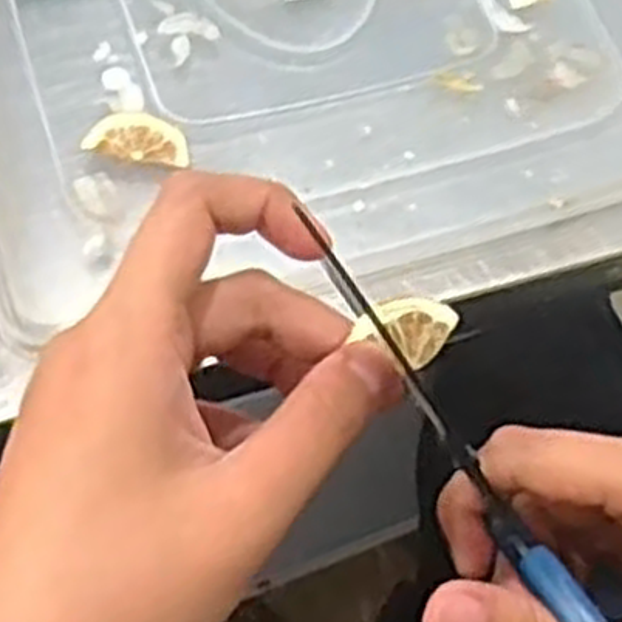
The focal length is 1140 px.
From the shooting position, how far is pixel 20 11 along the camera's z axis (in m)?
0.432

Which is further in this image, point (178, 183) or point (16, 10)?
point (16, 10)

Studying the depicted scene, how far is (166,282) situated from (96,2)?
0.684 ft

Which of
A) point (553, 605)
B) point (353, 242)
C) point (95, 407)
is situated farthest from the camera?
point (353, 242)

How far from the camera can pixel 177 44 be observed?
0.428 m

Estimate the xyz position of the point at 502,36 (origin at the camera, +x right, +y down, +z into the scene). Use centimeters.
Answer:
(7.5, -10.7, 44.2)

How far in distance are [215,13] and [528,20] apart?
0.123 m

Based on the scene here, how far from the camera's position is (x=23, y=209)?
0.396 metres

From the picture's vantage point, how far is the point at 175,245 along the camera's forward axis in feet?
0.898

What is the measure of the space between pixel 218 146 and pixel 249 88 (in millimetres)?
30

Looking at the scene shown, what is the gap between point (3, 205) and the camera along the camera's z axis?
15.62 inches

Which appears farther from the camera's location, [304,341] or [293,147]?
[293,147]

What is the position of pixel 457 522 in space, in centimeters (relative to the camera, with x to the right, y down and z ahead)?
(4.1, 5.8, 32.6)

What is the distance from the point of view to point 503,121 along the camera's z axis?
16.71 inches

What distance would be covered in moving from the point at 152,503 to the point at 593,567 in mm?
163

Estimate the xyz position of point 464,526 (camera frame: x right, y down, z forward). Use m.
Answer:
(0.043, 0.060, 0.326)

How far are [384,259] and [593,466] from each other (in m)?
0.115

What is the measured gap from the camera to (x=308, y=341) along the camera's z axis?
30.0 cm

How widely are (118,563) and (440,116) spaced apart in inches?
9.28

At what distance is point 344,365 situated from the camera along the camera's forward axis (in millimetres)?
290

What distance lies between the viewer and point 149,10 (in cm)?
43.7

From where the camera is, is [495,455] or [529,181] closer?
[495,455]

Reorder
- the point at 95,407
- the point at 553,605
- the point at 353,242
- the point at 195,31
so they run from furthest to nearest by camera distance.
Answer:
1. the point at 195,31
2. the point at 353,242
3. the point at 553,605
4. the point at 95,407
